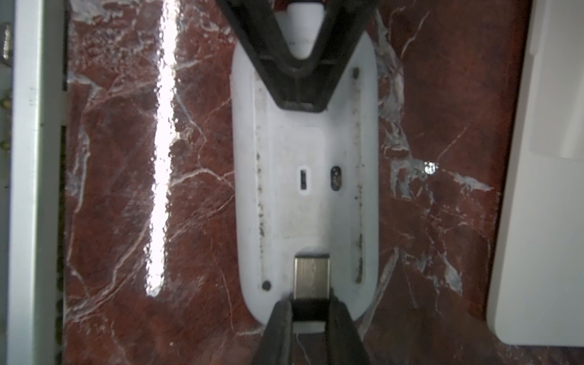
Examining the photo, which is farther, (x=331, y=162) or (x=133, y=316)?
(x=133, y=316)

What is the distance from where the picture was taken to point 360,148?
95 mm

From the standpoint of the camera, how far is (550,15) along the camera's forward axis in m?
0.11

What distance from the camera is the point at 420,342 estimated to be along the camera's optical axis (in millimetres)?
137

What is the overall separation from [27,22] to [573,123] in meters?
0.23

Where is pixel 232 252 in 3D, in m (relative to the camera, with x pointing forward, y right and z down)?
(0.123, -0.025, 0.027)

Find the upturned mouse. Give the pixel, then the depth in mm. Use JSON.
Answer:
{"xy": [305, 205], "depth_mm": 98}

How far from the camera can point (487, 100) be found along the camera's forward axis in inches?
4.92

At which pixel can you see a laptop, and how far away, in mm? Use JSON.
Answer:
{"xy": [561, 256], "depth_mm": 128}

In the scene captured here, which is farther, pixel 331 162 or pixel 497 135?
pixel 497 135

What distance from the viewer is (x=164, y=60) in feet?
0.36

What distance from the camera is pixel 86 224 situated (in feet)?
0.38

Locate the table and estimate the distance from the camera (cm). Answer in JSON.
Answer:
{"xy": [113, 256], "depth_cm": 11.9}

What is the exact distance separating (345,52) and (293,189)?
0.153ft

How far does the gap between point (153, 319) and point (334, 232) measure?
0.09 m

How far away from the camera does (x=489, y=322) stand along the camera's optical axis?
131 millimetres

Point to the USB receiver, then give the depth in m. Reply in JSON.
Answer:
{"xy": [311, 273], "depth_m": 0.095}

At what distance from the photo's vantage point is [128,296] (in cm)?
12.2

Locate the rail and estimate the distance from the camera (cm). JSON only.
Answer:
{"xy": [36, 171], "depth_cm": 11.2}

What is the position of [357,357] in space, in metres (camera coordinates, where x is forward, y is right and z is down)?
(0.071, 0.016, 0.040)

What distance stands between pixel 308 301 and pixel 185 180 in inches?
2.60

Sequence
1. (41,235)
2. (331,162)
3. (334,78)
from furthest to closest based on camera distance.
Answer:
(41,235)
(331,162)
(334,78)
